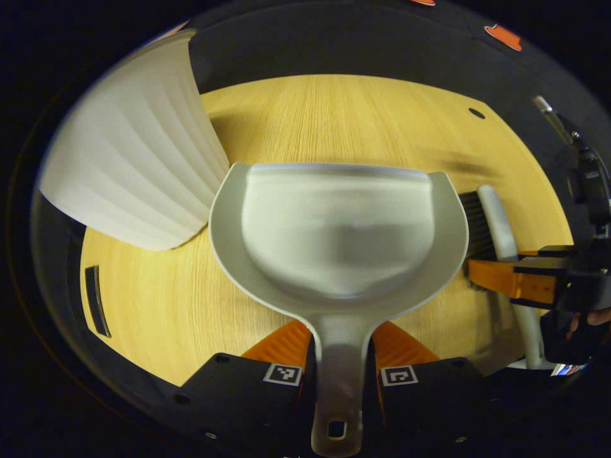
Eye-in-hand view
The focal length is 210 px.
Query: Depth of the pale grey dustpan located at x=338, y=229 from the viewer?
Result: Close to 16.8 cm.
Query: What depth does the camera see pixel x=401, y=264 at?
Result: I'd estimate 14.8 cm.
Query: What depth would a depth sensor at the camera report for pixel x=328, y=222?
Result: 17.0 cm.
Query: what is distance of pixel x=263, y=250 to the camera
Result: Its depth is about 16.6 cm.
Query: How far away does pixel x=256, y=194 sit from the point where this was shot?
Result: 18.3 cm or so.
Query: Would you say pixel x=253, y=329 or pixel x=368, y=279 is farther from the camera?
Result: Pixel x=253, y=329.
